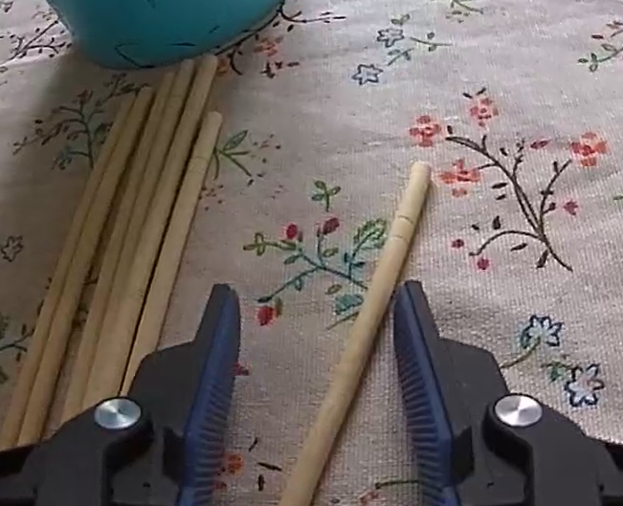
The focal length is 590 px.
The spot at (435, 416) has a depth from the camera of 9 centimetres.
The real-world distance between the spot at (295, 78) and the spot at (155, 345) is approximately 9 centimetres.
The camera is separated from the spot at (282, 71) by 19 centimetres.
In the comparison between the spot at (127, 374) and the spot at (295, 78), the closer to the camera is the spot at (127, 374).
Relative to the camera, the spot at (300, 55) sits at a depth of 19 centimetres.
The spot at (545, 155) is at a depth of 14 centimetres.
